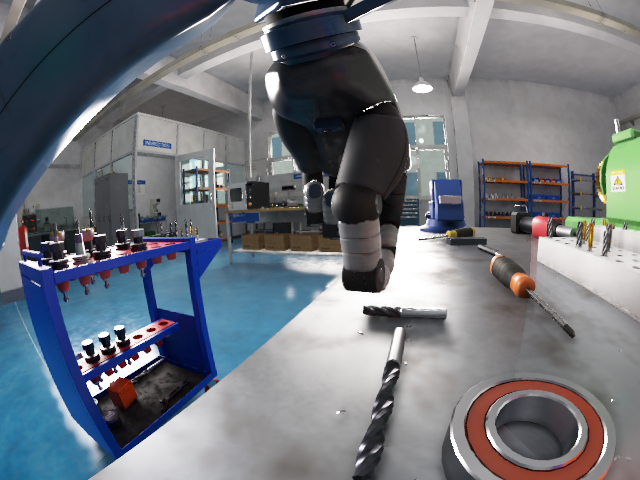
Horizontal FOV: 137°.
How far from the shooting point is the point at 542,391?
8.0 cm

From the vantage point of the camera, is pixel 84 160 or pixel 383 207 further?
pixel 84 160

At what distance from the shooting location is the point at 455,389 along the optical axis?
0.399ft

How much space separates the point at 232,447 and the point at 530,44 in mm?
6630

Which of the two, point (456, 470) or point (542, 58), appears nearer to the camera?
point (456, 470)

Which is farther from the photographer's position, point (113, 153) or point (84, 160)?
point (84, 160)

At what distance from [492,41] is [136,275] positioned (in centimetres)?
764.7

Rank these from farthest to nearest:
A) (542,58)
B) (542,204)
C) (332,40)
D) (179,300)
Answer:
(542,204) → (542,58) → (179,300) → (332,40)

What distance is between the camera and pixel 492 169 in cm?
553.0

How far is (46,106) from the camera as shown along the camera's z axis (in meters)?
0.064

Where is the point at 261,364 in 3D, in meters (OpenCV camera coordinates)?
(-0.039, 0.083, 0.163)

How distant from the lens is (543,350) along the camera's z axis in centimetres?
13.4

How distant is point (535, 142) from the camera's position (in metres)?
4.963

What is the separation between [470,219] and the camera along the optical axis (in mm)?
5773

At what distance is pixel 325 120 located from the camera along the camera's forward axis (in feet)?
0.584

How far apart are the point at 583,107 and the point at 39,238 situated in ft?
47.617

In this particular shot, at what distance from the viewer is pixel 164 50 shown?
102 mm

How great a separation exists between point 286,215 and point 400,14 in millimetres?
3779

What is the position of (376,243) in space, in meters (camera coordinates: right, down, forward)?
(0.035, 0.002, 0.166)

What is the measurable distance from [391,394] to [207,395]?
10.2cm

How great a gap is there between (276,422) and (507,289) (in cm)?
29.5

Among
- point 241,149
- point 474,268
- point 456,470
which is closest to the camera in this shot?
point 456,470

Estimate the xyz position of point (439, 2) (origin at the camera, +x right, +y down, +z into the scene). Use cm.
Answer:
(172.7, -343.2, 252.1)
